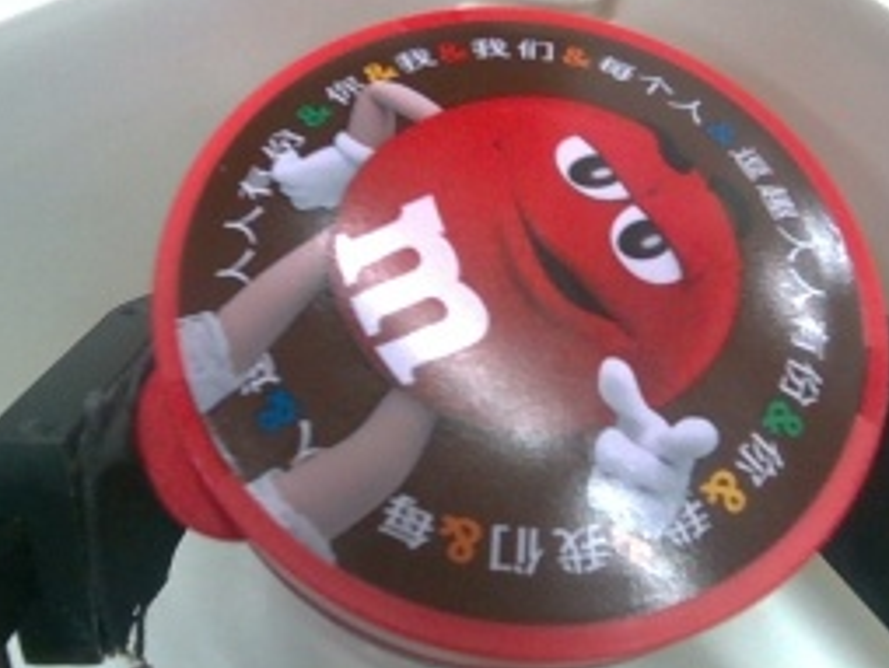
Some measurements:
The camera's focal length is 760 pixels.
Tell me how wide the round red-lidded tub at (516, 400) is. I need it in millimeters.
Maybe 56 millimeters.
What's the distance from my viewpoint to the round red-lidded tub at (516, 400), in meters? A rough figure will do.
Roughly 0.05 meters from the viewpoint.
